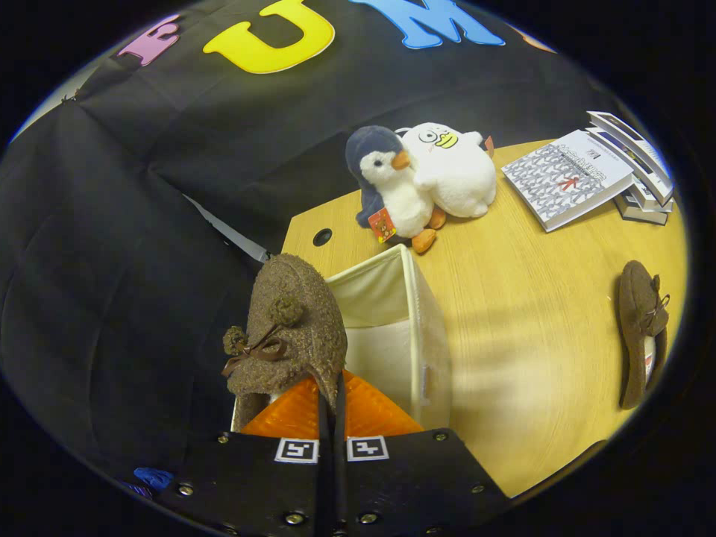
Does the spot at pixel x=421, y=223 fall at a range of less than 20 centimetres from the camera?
no
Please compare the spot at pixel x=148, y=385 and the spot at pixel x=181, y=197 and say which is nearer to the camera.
spot at pixel x=148, y=385
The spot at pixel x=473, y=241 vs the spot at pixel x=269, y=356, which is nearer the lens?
spot at pixel x=269, y=356
